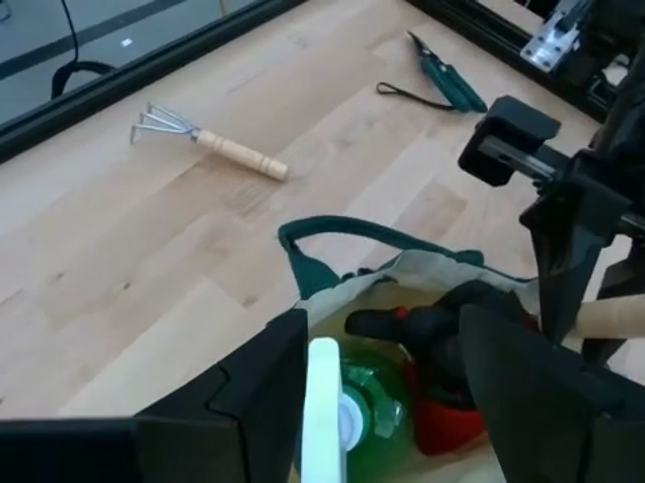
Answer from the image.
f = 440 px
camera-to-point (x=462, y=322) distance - 4.1 in
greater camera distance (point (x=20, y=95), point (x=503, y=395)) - point (x=20, y=95)
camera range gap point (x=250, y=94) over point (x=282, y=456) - 16.8 in
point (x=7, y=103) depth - 59.5 in
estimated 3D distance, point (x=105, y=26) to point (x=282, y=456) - 86.9 in
